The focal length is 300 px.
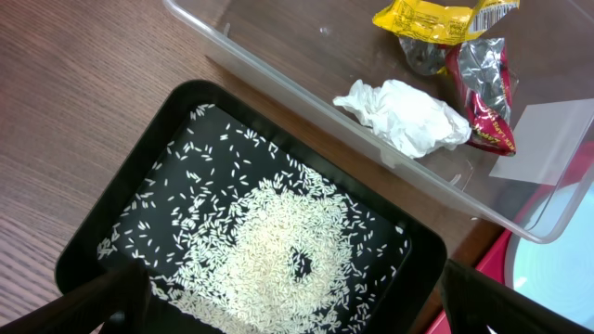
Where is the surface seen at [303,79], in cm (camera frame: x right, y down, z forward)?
(0.6, -8.2, 28.0)

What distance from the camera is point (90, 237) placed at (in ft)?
0.750

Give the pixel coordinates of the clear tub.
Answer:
(307, 93)

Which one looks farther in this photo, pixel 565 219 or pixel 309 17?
pixel 309 17

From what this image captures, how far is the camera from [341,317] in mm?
289

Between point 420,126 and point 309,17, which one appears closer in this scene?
point 420,126

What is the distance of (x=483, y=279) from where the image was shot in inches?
3.05

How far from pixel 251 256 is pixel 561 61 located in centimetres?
40.0

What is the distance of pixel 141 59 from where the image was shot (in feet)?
0.829

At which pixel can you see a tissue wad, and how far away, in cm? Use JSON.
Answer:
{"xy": [404, 117], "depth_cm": 25.6}

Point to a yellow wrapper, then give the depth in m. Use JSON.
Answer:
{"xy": [436, 19], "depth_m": 0.250}

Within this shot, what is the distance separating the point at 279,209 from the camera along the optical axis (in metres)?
0.274

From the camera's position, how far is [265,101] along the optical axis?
273mm

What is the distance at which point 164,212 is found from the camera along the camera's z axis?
0.838 feet

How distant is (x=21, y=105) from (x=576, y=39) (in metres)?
0.555

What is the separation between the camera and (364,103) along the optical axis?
25.6 centimetres

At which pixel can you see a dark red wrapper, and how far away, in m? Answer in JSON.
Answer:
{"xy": [487, 93], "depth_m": 0.247}

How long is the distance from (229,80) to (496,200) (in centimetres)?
29.8

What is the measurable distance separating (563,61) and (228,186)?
0.393 meters

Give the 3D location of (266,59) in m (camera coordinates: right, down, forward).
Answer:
(-0.028, -0.098, 0.273)
